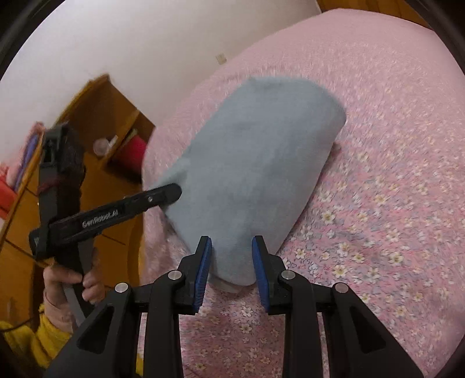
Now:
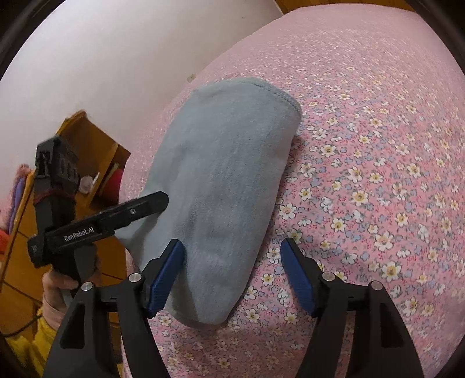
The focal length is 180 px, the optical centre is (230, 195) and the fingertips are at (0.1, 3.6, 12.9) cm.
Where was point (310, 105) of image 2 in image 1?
[351, 116]
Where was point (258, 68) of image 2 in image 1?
[302, 66]
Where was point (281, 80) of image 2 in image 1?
[326, 86]
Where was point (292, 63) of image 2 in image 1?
[336, 70]
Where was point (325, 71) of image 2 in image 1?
[365, 87]
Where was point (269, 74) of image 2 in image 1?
[314, 75]
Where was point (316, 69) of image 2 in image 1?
[357, 82]
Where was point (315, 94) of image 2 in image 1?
[356, 106]
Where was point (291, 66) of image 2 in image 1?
[335, 73]
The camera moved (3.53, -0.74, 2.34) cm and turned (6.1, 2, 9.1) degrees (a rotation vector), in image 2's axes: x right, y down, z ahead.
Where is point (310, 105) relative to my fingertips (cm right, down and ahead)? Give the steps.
Match in image 1: (351, 116)
Lens distortion: too large to triangulate
Depth ~ 12.3 cm
Right of the camera ~ 6.6 cm
Down from the camera ~ -7.4 cm
From the fingertips = (right, down, depth) - fingertips = (6.6, -7.4, 12.3) - (0.1, 3.6, 12.9) = (6.5, -11.0, -0.6) cm
If I closed now, would that point be between the fingertips? no
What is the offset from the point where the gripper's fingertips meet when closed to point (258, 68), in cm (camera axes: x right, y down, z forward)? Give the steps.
Match in image 1: (302, 66)
Lens distortion: too large to triangulate
Depth ~ 21.5 cm
Right of the camera ~ 4.1 cm
Down from the camera ~ -19.0 cm
From the fingertips = (right, down, depth) - fingertips = (4.1, -19.0, 21.5) - (0.1, 3.6, 12.9) = (4.0, -22.6, 8.6) cm
If I closed now, would that point be between the fingertips? no
